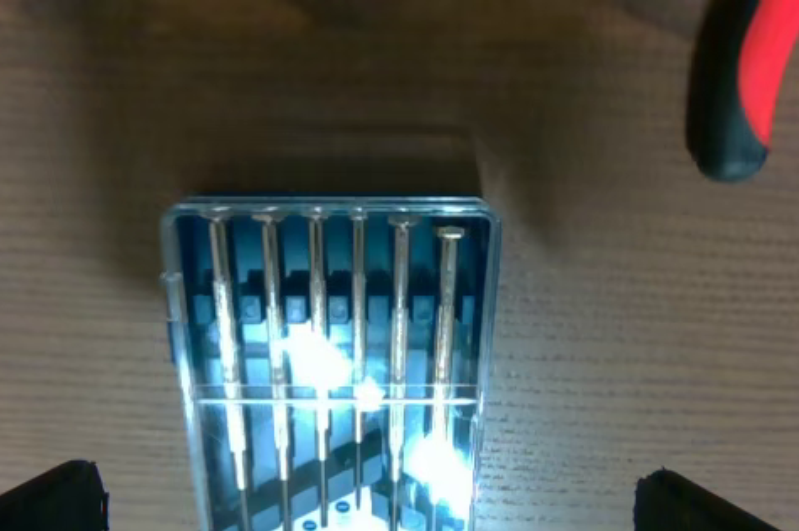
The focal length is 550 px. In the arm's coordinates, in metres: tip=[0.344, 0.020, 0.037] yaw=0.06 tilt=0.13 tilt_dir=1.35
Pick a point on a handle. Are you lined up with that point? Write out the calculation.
Handle: at (751, 31)
Spot straight below the gripper: (363, 388)
Gap right in the image ~ 0.074 m
Gap up in the image ~ 0.079 m
Image right, in the arm's axes = (cos(yaw), sin(yaw)) = (cos(0.06), sin(0.06)) = (0.998, 0.060)
Image up, in the arm's axes = (-sin(yaw), cos(yaw)) = (-0.060, 0.998)
Move = gap right * image right + gap up * image up = 0.074 * (0.998, 0.060) + 0.079 * (-0.060, 0.998) = (0.069, 0.083) m
New position = tip + move = (0.344, 0.020) + (0.069, 0.083) = (0.413, 0.103) m
Length of the move = sqrt(0.069**2 + 0.083**2) = 0.108 m
Lined up (within 0.02 m)? 0.108 >= 0.02, so no
